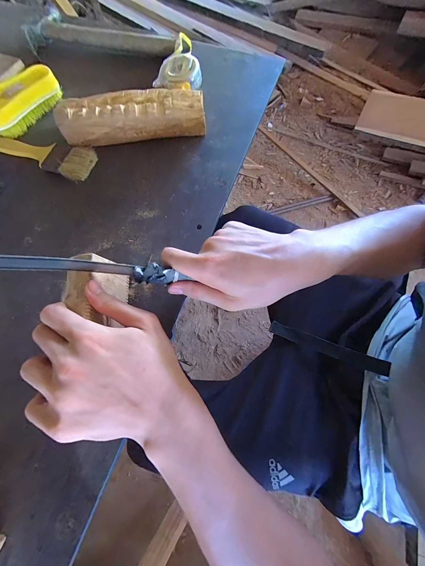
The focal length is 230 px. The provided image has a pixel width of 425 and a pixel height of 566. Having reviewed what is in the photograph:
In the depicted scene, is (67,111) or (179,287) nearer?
(179,287)

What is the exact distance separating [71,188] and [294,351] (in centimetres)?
45.0

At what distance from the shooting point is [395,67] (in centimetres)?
143.2

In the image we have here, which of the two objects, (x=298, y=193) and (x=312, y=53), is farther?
(x=312, y=53)

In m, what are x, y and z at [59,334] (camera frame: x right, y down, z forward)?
(-0.121, 0.041, 0.180)

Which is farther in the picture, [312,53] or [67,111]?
[312,53]

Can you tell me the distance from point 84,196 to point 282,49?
203.9 centimetres

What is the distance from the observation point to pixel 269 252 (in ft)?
0.667

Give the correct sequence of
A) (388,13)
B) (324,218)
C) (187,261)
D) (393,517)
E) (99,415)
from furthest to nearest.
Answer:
(388,13) → (324,218) → (393,517) → (187,261) → (99,415)

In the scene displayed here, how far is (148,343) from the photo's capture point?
0.190m

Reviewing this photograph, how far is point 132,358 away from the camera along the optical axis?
0.178m

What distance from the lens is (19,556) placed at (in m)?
0.192

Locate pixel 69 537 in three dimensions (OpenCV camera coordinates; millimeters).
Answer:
(-122, 218, 196)

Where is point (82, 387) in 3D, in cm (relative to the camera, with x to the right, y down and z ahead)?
(-9.1, 7.4, 16.1)

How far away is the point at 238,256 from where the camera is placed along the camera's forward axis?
201 mm

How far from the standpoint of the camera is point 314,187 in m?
1.232

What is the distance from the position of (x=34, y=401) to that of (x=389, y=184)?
5.299 ft

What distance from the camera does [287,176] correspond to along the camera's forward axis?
1277 mm

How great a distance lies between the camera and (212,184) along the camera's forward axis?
1.045ft

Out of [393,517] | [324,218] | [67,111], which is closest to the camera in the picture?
[67,111]

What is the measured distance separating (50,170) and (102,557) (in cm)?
114.4

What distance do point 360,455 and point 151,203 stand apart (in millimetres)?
474

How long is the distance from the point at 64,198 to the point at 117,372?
0.875 feet
